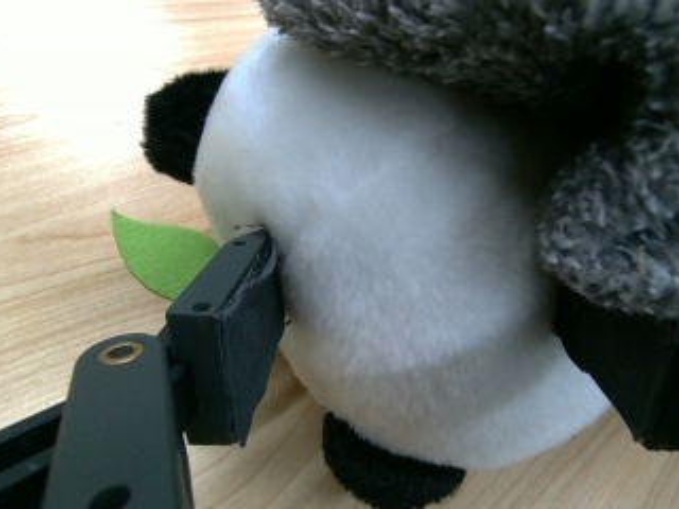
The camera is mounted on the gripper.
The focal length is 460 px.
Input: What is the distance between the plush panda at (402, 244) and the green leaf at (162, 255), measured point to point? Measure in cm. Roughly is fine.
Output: ~12 centimeters
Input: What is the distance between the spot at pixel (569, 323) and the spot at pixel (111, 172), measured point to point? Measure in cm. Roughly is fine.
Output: ~17 centimeters
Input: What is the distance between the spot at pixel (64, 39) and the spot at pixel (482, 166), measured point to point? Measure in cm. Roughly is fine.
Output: ~22 centimeters
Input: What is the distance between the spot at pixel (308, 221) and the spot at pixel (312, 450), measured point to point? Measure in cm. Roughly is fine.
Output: ~9 centimeters
